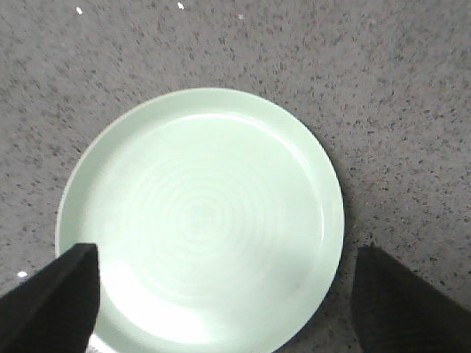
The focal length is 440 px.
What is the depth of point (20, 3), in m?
0.39
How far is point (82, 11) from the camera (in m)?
0.38
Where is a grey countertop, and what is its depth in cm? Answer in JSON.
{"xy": [409, 75], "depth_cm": 32.1}
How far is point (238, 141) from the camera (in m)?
0.32
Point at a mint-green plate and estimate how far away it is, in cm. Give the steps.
Position in the image: (200, 230)
Edges: (111, 123), (285, 343)
Size in the image = √((285 - 111)² + (343 - 123)²) = 280 px
Actual size ≈ 19.0 cm
Depth = focal length · actual size / size in the image = 440 · 19.0 / 280 = 29.9 cm
